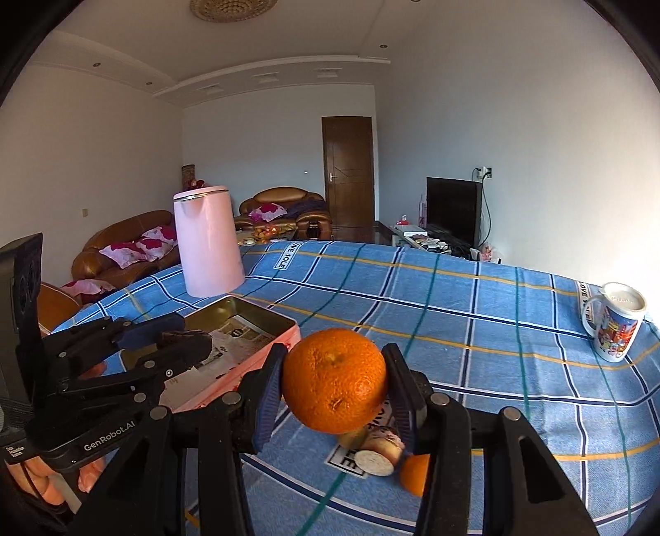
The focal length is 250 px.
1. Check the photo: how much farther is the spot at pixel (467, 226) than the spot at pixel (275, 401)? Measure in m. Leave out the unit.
1.41
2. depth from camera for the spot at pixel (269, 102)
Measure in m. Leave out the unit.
3.46
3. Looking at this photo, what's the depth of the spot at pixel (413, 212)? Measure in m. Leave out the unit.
2.88
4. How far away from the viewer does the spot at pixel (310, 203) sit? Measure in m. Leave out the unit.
3.66
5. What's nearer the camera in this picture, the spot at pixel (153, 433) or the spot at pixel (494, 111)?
spot at pixel (153, 433)
